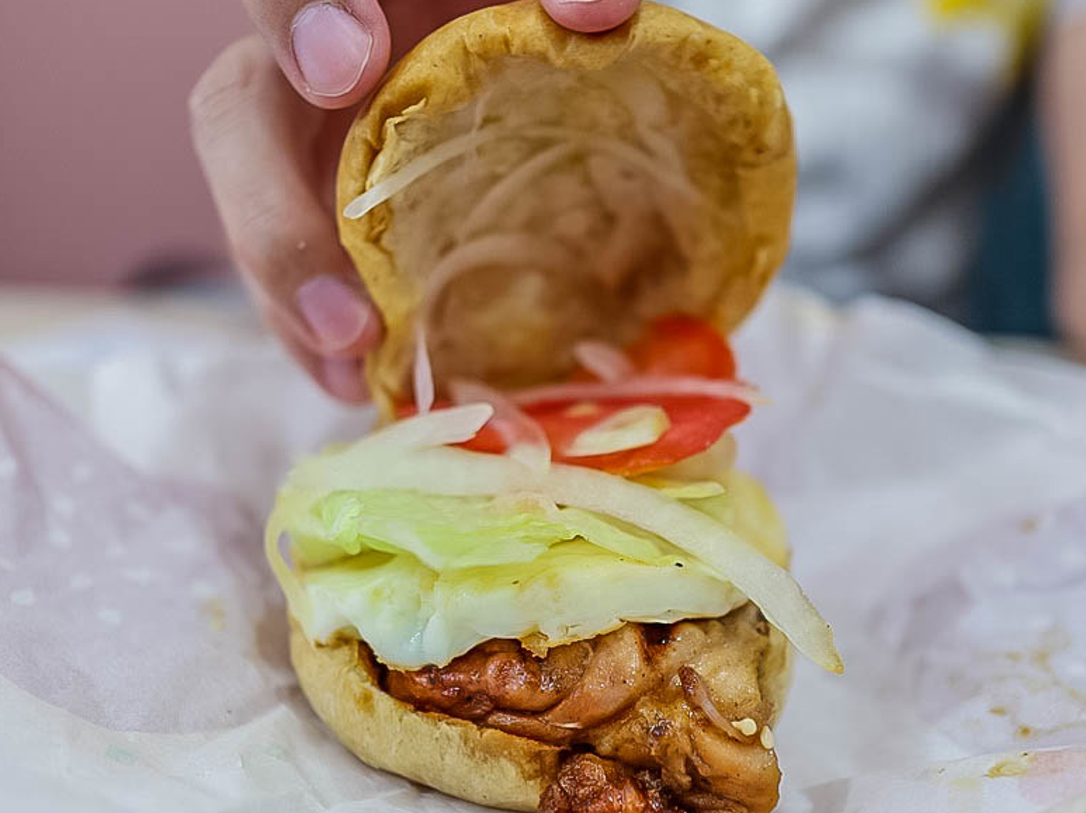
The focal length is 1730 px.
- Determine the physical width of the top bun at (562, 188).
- Approx. 8.5 centimetres
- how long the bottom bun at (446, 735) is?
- Approx. 7.4 centimetres
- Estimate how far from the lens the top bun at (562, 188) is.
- Approx. 33.0 centimetres
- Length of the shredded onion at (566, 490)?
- Approx. 9.2 centimetres
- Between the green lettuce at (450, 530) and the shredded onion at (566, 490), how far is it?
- Approx. 2.1 centimetres
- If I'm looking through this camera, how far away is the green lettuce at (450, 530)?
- Approx. 29.0 centimetres
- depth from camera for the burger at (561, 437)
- Approx. 31.0 centimetres
